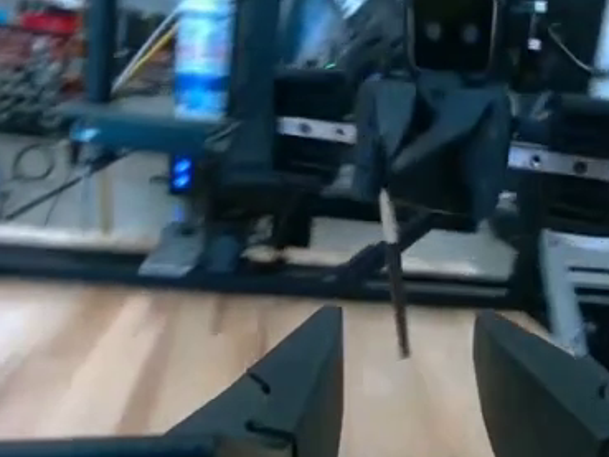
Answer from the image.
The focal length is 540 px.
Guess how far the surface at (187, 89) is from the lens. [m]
0.875 meters
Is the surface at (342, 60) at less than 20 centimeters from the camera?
no
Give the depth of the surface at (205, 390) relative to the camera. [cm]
41.3 centimeters
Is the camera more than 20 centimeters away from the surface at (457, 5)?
yes
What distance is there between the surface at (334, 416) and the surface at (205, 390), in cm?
34.5 centimeters
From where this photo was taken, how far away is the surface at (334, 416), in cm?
8.9 centimeters
